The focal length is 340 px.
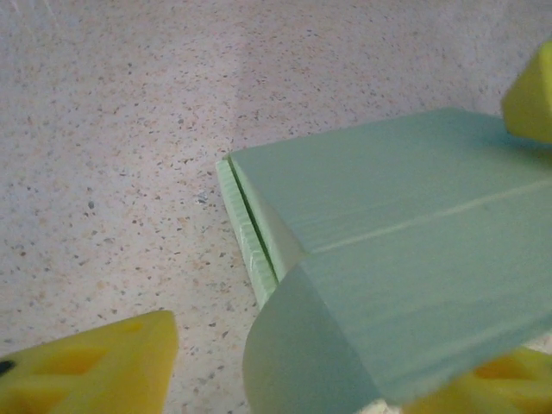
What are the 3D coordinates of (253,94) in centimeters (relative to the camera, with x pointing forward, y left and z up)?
(26.4, 1.8, 8.8)

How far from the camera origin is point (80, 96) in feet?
0.822

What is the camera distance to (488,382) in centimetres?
5.8

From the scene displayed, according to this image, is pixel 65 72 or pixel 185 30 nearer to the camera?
pixel 65 72

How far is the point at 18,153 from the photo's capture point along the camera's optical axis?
0.216m

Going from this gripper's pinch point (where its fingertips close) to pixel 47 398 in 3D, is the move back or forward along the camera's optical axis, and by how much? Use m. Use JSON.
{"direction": "back", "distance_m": 0.034}

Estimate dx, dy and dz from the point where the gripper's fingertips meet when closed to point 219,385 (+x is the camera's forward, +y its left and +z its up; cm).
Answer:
(5.4, 2.6, -4.4)

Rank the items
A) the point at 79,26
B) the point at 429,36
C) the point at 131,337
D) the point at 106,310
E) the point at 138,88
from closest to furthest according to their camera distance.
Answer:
the point at 131,337, the point at 106,310, the point at 138,88, the point at 79,26, the point at 429,36

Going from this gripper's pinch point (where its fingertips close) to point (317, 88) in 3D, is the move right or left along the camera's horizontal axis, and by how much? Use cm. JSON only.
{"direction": "right", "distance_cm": 3.3}

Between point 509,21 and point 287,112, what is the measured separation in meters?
0.301

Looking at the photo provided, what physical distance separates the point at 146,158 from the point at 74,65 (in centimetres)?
12.6

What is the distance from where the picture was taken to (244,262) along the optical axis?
181 mm

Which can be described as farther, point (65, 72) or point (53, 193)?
point (65, 72)

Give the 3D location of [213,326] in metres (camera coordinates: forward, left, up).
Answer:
(0.161, 0.030, -0.058)

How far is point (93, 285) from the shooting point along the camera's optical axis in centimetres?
16.9

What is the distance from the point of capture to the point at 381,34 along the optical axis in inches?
13.06

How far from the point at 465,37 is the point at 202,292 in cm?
35.8

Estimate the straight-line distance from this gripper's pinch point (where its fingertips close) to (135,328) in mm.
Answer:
38

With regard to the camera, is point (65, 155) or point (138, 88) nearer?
point (65, 155)

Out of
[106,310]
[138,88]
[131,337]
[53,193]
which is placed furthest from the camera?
[138,88]

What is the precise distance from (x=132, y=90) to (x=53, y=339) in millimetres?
185

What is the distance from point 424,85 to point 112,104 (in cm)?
25.3

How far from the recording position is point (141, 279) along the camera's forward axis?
6.77 inches

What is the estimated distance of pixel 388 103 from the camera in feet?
0.879

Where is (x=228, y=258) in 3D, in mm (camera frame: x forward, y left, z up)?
(182, 25, -28)

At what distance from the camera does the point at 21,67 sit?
0.872 ft

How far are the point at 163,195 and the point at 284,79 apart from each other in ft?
0.473
